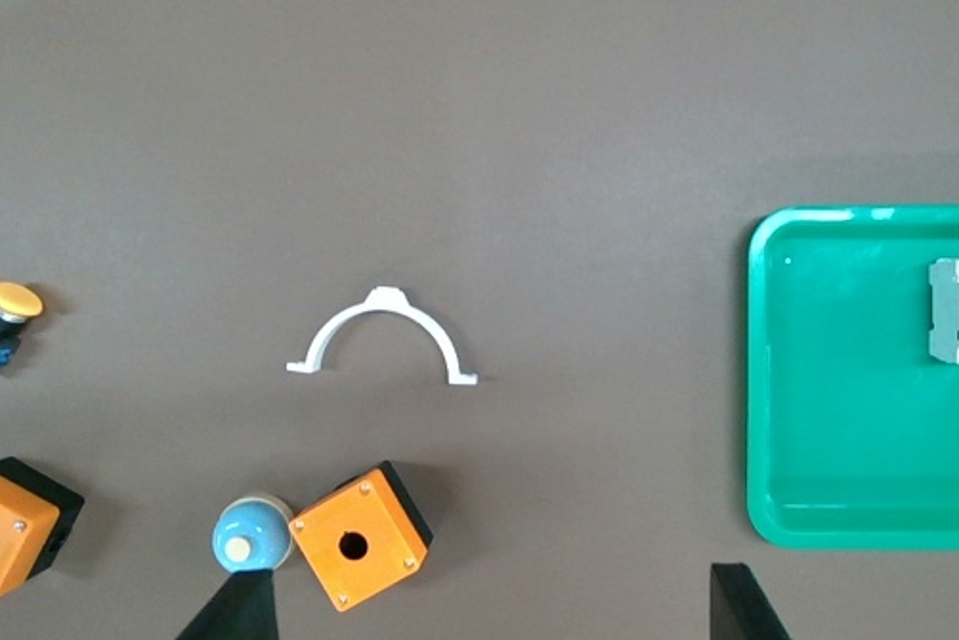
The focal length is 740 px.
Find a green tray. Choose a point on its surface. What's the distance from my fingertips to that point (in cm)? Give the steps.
Where the fingertips would meet: pixel (492, 579), depth: about 16.4 cm
Green tray: pixel (887, 446), depth: about 58.8 cm
Forward = object depth - fingertip depth = 58.8 - 16.4 = 42.4 cm
Right of the fingertips: about 28.7 cm
Down from the fingertips: about 4.9 cm
Total distance = sqrt(forward^2 + right^2 + down^2) = sqrt(42.4^2 + 28.7^2 + 4.9^2) = 51.4 cm
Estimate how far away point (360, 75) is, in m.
0.594
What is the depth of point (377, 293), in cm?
58.8
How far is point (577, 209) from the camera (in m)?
0.592
